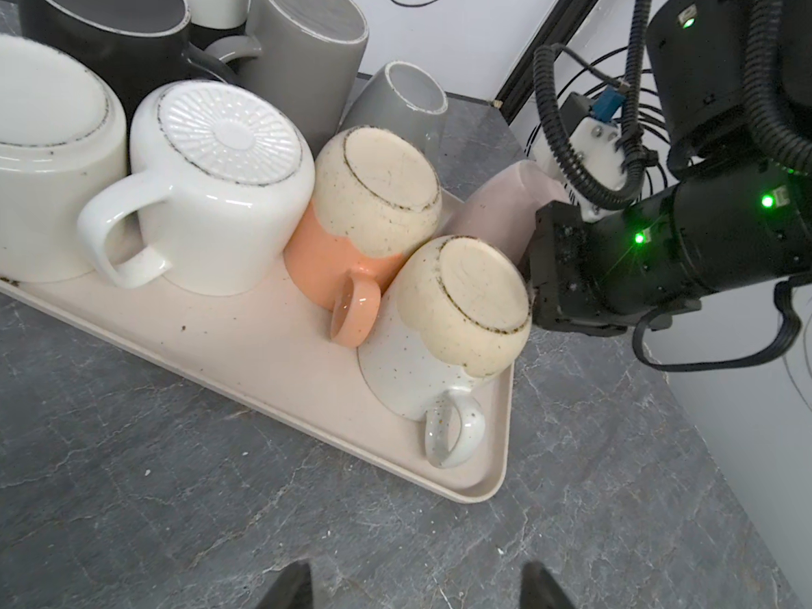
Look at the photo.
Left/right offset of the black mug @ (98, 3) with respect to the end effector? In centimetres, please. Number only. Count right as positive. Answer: -15.9
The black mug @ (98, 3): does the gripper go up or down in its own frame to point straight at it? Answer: up
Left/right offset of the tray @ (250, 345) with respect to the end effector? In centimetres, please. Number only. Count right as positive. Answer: -10.1
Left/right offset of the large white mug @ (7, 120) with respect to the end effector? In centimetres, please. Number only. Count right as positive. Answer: -17.2
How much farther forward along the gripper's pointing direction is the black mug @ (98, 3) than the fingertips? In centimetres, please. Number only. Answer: 21.9
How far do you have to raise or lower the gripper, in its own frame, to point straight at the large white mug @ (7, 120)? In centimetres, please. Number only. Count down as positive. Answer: -7.1
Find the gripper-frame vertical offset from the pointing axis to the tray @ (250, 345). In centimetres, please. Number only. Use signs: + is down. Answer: 5.3
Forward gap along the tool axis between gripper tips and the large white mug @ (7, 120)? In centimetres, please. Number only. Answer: 15.2
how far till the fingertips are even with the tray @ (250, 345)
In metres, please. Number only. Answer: 0.189
